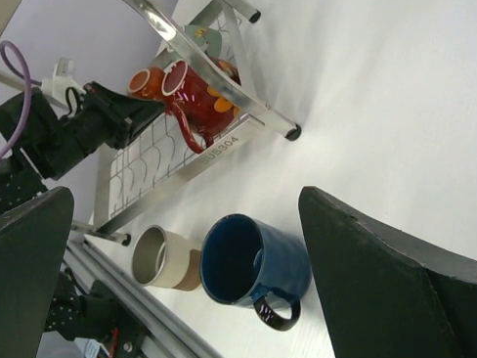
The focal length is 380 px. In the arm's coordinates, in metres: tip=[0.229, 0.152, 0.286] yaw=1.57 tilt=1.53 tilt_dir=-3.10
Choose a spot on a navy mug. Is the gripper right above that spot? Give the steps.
Navy mug: pixel (267, 269)
Where the gripper would land: (449, 308)
Offset right in the picture ≈ -0.114 m
Offset up in the picture ≈ 0.042 m
Picture right, in the arm's axes = (cos(yaw), sin(yaw)) = (cos(1.57), sin(1.57)) = (0.001, 1.000)
Picture up, in the arm's axes = (-sin(yaw), cos(yaw)) = (-1.000, 0.001)
Move = offset right × picture right + offset up × picture up = -0.114 × (0.001, 1.000) + 0.042 × (-1.000, 0.001) = (-0.042, -0.114) m
Goal = tip + move = (0.229, 0.152) + (-0.042, -0.114) = (0.187, 0.038) m
Distance to move = √((-0.042)² + (-0.114)²) = 0.121 m
Lined up (within 0.02 m)? 0.121 ≥ 0.02, so no
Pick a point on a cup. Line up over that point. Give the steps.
Cup: pixel (165, 259)
Where the gripper would land: (449, 308)
Offset right in the picture ≈ -0.261 m
Offset up in the picture ≈ 0.090 m
Picture right, in the arm's axes = (cos(yaw), sin(yaw)) = (cos(1.57), sin(1.57)) = (0.001, 1.000)
Picture up, in the arm's axes = (-sin(yaw), cos(yaw)) = (-1.000, 0.001)
Move = offset right × picture right + offset up × picture up = -0.261 × (0.001, 1.000) + 0.090 × (-1.000, 0.001) = (-0.090, -0.261) m
Goal = tip + move = (0.229, 0.152) + (-0.090, -0.261) = (0.139, -0.109) m
Distance to move = √((-0.090)² + (-0.261)²) = 0.276 m
Lined up to begin with (within 0.02 m)? 0.276 ≥ 0.02, so no
